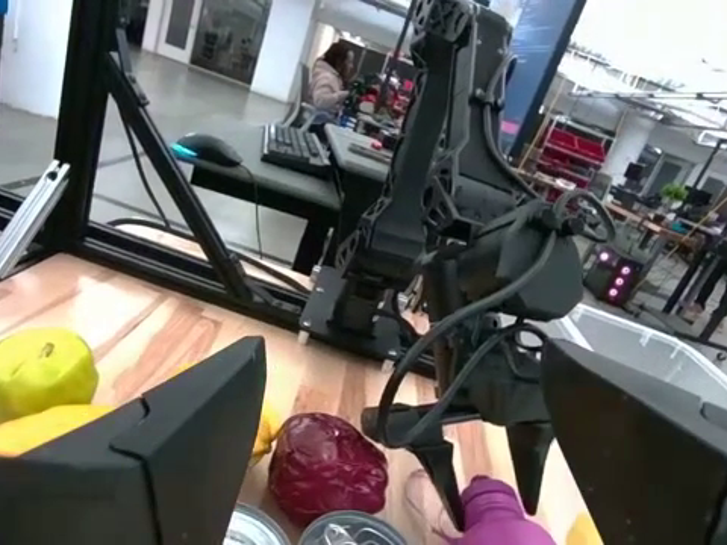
Operator: How far apart, point to point, are the spot at pixel (x=712, y=270) and the spot at pixel (x=418, y=24) in meters?
Robot: 4.65 m.
Operator: Is the spot at pixel (x=688, y=239) more distant from the camera than 9.9 m? Write 1 for yes and 0 for no.
Robot: 0
Operator: What's the camera's distance to the spot at pixel (x=712, y=270) in meters?
Robot: 4.17 m.
Operator: depth of the spot at pixel (x=664, y=118) relative to the spot at pixel (x=81, y=401), how much more
Report lengths in meters.
Robot: 4.42 m.
Operator: Work out which of the spot at pixel (x=680, y=262) and the spot at pixel (x=367, y=283) is closer to the camera.
Robot: The spot at pixel (x=367, y=283).
